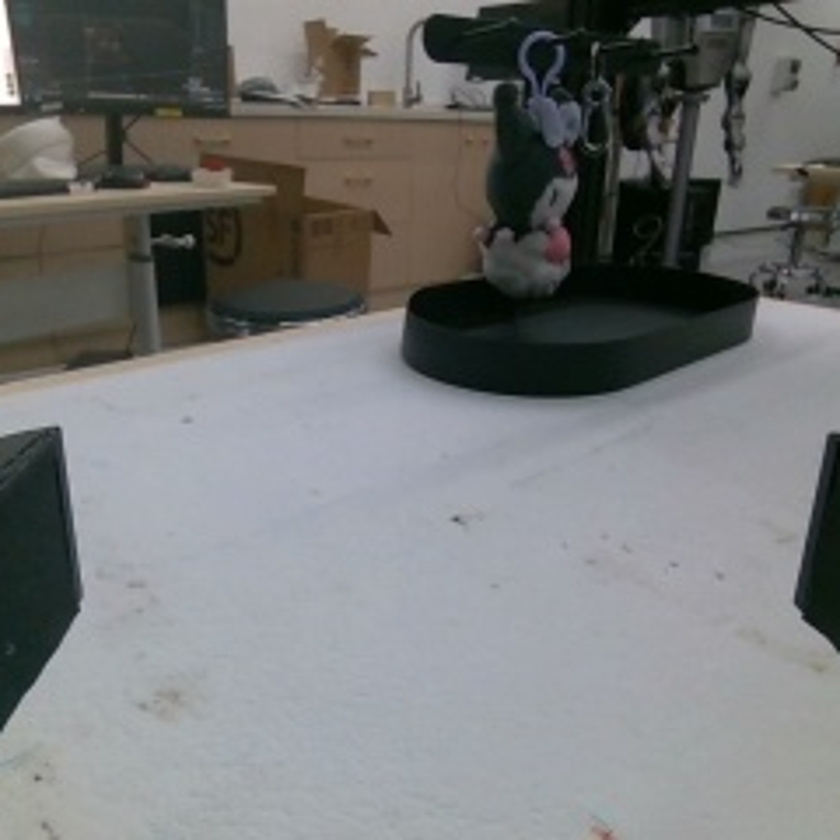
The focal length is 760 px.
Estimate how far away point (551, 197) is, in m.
0.496
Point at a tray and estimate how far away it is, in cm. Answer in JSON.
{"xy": [579, 348], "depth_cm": 40.0}
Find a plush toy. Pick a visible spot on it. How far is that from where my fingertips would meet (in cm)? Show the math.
Where the fingertips would meet: at (425, 470), depth ≈ 11.4 cm
Plush toy: at (537, 124), depth ≈ 47.1 cm
Forward = object depth - fingertip depth = 47.1 - 11.4 = 35.7 cm
Right of the fingertips ≈ 10.0 cm
Down from the fingertips ≈ -19.1 cm
Total distance = √(forward² + right² + down²) = √(35.7² + 10.0² + (-19.1)²) = 41.7 cm
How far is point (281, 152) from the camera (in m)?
2.604
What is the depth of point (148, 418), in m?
0.377
